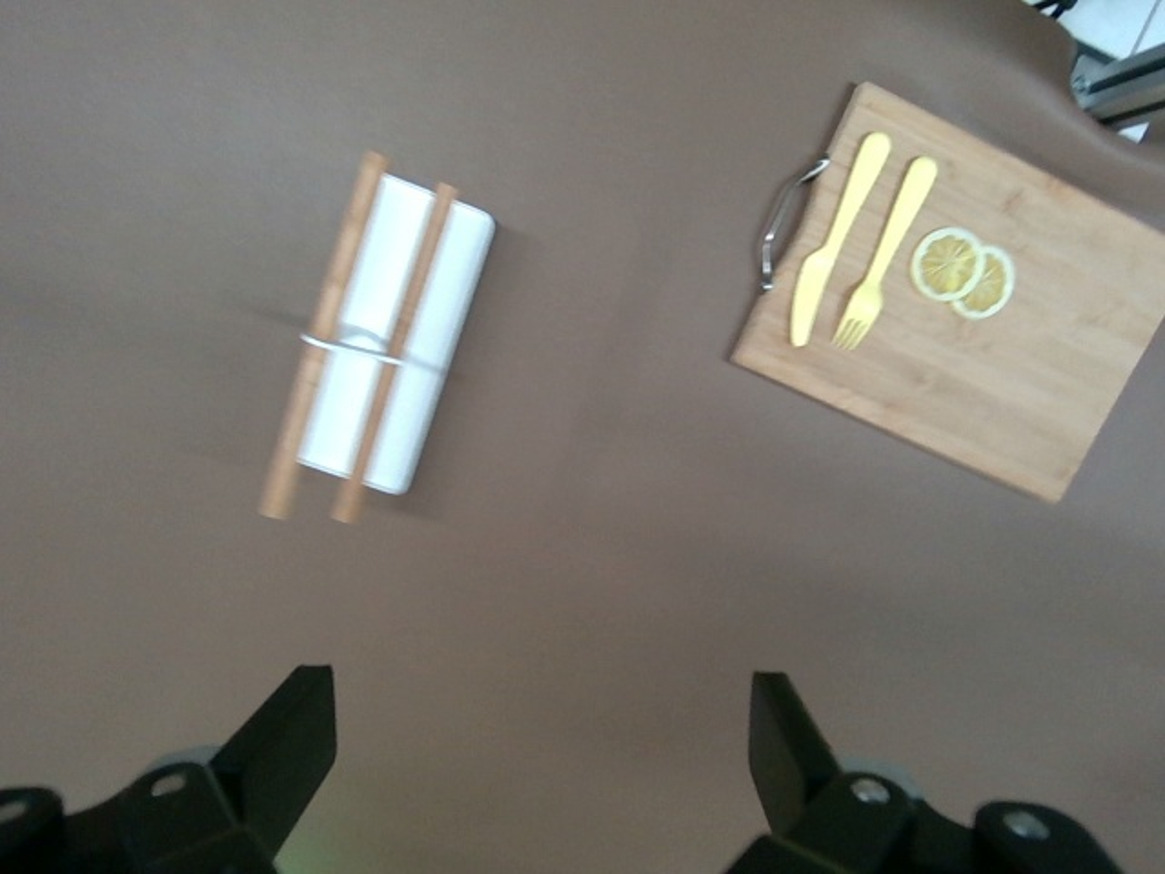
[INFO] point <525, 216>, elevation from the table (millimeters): 0
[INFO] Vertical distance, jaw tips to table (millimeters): 437
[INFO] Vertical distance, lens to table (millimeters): 586
